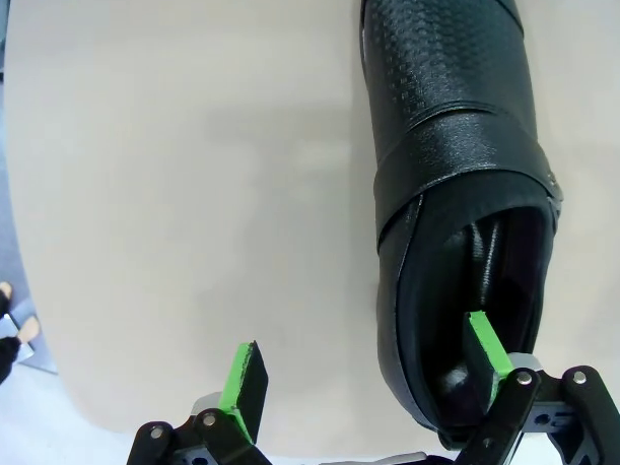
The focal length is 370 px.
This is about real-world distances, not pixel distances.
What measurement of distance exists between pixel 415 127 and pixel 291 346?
0.547 feet

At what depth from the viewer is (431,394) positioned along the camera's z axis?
141 mm

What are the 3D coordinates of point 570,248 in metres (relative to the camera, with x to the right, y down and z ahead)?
(0.182, 0.010, 0.212)

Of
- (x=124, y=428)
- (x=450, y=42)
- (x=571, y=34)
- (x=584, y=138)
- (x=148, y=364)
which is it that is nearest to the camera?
(x=450, y=42)

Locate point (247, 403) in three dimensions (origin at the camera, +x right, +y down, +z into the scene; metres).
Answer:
(-0.020, 0.054, 0.107)

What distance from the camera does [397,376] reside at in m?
0.15

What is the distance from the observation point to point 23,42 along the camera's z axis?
169 millimetres

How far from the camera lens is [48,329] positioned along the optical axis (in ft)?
0.78

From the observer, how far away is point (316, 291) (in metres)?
0.22

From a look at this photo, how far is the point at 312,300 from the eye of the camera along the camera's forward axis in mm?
223

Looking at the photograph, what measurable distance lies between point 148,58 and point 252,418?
187mm

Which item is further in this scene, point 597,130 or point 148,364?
point 148,364

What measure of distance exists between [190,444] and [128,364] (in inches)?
7.66

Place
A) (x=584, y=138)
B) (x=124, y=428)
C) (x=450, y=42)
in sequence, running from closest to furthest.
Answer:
(x=450, y=42), (x=584, y=138), (x=124, y=428)

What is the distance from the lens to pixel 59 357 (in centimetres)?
24.5

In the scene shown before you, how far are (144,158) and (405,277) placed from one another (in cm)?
15.8

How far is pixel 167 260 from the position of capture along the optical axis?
216 millimetres

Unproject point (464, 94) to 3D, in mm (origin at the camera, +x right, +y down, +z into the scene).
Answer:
(53, -48, 113)

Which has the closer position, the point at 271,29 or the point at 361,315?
the point at 271,29

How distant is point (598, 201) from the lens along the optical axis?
7.91 inches

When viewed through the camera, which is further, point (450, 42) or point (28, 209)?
point (28, 209)

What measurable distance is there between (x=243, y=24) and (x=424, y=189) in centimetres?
13.5

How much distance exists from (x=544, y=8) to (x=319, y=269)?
218 millimetres
